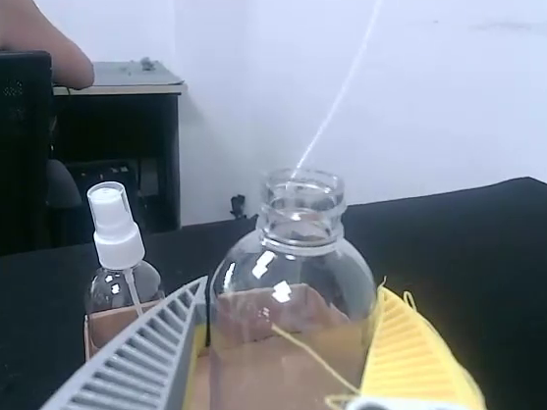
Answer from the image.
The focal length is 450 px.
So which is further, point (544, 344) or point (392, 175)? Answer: point (392, 175)
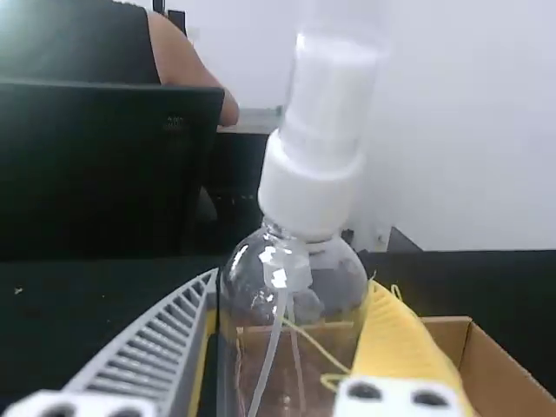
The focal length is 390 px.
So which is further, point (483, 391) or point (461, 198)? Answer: point (461, 198)
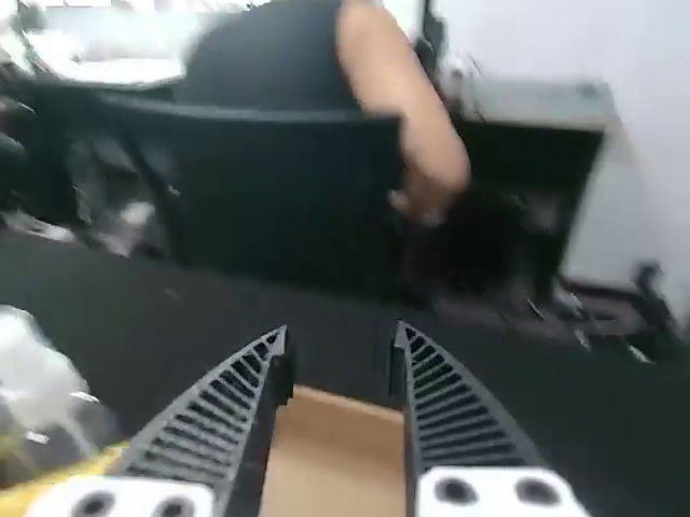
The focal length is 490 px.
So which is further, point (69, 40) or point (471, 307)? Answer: point (69, 40)
